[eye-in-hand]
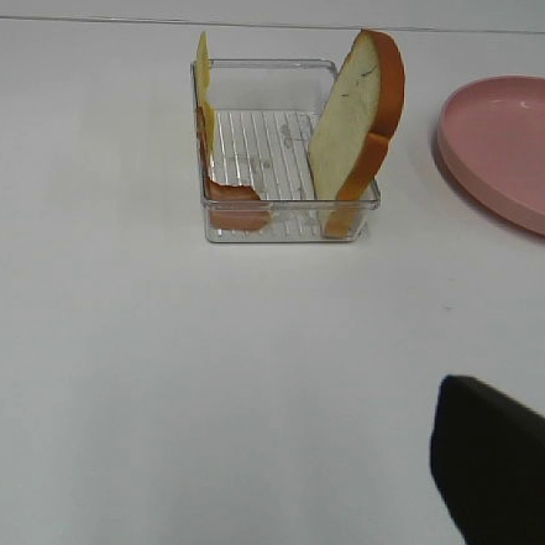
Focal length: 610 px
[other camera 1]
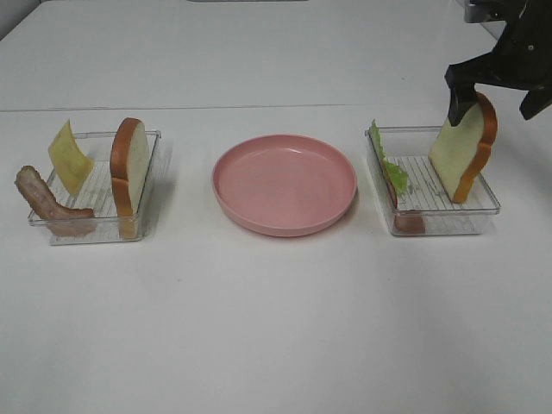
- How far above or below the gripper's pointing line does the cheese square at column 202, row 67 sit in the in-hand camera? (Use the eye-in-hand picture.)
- 0.043 m up
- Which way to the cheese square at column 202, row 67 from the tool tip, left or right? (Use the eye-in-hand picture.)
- right
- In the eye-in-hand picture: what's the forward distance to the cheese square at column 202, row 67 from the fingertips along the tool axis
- 0.444 m
